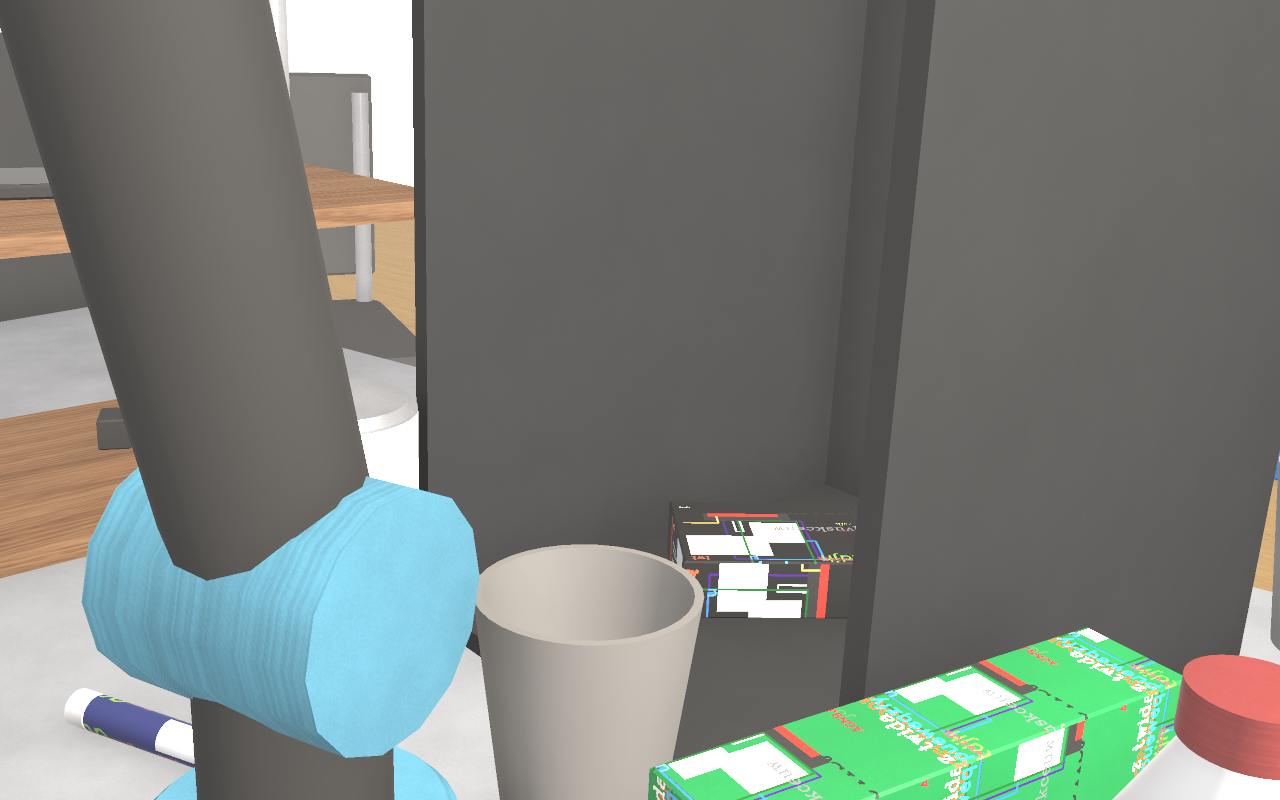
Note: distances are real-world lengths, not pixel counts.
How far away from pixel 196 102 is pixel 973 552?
267mm

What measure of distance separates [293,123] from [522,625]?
202 millimetres

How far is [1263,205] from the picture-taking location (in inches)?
19.04

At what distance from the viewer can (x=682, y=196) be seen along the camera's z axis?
24.76 inches

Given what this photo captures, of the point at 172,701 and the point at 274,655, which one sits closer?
the point at 274,655

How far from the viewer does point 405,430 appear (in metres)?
0.538

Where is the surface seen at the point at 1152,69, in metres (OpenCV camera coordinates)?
(0.163, -0.105, 0.407)

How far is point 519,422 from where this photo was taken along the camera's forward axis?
59.7cm

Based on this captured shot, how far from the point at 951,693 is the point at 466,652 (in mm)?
257

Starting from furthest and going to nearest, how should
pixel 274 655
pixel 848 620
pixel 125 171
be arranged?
pixel 848 620 → pixel 274 655 → pixel 125 171

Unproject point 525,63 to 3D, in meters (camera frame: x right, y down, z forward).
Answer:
(-0.049, -0.145, 0.550)

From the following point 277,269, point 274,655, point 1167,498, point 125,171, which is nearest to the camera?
point 125,171

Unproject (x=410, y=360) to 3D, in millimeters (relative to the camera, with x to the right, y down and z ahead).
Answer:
(-345, -59, 1919)

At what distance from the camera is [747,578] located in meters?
0.581

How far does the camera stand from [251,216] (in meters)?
0.294

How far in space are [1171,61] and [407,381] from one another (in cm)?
65.8

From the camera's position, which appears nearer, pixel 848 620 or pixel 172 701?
pixel 848 620

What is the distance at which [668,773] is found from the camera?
327 mm

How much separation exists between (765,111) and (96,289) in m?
0.419

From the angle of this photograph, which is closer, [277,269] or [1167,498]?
[277,269]

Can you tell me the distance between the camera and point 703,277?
0.652m

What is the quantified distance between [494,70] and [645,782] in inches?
11.80

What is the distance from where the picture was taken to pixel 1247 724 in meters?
0.264
